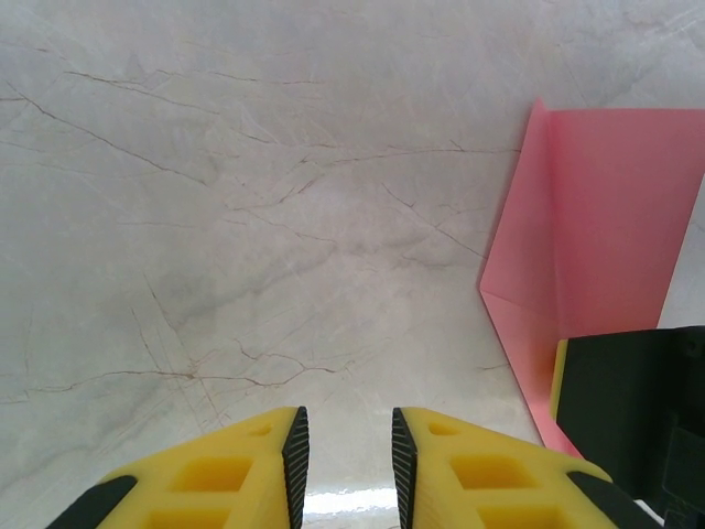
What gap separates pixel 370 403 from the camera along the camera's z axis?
0.171 m

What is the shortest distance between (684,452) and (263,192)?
0.521 feet

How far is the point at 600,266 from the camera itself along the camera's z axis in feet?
0.681

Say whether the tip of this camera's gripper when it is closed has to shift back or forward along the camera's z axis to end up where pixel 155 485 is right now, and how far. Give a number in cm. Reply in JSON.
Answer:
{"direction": "back", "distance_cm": 3.2}

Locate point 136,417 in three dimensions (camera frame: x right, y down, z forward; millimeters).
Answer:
(-69, 49, 140)

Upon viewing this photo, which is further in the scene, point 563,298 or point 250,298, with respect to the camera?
point 563,298

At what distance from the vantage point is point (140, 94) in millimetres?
149

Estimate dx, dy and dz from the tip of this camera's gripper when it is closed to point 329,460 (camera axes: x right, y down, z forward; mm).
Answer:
(-7, 38, 70)

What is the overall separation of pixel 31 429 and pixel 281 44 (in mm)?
159

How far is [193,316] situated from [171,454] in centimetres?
8.5

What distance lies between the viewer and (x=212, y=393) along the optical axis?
14.9 centimetres

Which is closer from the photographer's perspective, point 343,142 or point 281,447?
point 281,447

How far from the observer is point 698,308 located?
0.829 ft

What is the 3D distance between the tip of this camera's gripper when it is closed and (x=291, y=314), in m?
0.074

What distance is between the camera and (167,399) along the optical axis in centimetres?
14.4

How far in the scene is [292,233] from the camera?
16.5 cm

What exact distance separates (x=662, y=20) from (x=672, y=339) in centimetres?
23.2

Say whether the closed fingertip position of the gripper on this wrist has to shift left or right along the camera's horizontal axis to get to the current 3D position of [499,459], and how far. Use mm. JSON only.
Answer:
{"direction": "right", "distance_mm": 24}

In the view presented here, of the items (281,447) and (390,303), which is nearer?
(281,447)

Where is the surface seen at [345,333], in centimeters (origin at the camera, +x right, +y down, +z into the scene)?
(0.0, 2.6, 16.9)

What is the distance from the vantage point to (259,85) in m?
0.165

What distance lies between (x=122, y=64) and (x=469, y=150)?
14.5 centimetres

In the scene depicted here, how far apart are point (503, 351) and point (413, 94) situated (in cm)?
12.3

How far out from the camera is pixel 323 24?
0.177 metres

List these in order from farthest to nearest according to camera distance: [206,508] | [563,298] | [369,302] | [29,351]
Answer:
[563,298] > [369,302] > [29,351] > [206,508]

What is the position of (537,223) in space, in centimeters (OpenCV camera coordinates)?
(9.3, -2.1, 21.1)

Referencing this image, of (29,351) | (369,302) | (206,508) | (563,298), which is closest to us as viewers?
(206,508)
